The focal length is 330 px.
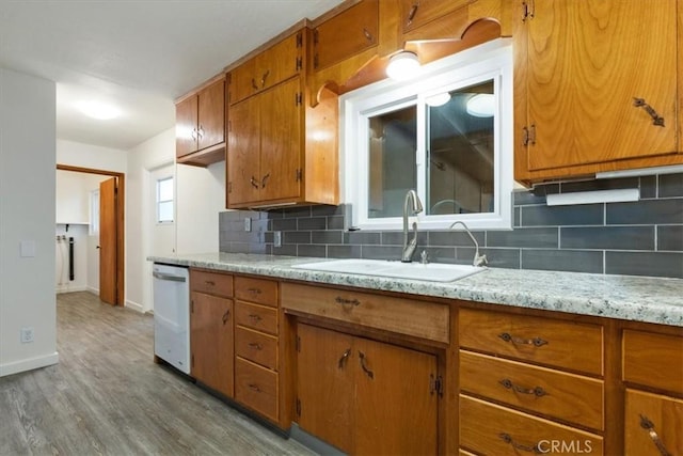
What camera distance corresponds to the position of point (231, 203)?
264 cm

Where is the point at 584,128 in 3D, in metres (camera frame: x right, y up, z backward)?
(0.84, 0.34, -1.14)

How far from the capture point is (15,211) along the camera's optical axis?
274 cm

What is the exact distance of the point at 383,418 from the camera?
1.41 meters

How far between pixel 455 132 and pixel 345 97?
0.80m

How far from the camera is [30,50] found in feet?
7.86

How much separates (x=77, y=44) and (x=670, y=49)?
10.5 feet

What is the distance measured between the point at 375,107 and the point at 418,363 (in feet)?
5.18

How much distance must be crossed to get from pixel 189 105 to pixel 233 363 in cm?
233

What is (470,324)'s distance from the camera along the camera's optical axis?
1106 mm

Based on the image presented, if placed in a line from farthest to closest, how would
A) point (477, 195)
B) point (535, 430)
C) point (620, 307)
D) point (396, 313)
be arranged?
point (477, 195) > point (396, 313) > point (535, 430) > point (620, 307)

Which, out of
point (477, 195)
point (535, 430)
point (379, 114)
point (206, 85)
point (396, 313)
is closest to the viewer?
point (535, 430)

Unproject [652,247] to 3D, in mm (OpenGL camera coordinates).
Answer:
(1179, -73, -1259)

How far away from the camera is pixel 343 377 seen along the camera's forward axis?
1.54m

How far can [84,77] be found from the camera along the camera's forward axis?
2801 millimetres

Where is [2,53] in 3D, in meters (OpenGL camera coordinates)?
(-2.49, 1.28, -2.44)

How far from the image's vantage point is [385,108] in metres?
2.15

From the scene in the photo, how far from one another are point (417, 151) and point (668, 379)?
148 centimetres

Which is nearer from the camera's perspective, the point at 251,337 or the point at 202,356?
the point at 251,337

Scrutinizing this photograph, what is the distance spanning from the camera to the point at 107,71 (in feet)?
8.84

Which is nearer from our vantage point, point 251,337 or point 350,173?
point 251,337

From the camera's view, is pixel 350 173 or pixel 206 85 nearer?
pixel 350 173

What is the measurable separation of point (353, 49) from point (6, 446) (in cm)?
282
